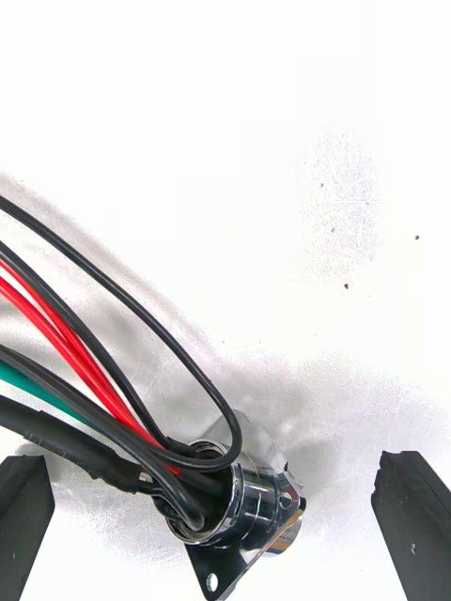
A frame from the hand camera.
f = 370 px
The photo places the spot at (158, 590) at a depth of 12 cm.
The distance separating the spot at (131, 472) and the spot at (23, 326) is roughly 4 cm.
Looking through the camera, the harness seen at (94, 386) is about 8 cm away.
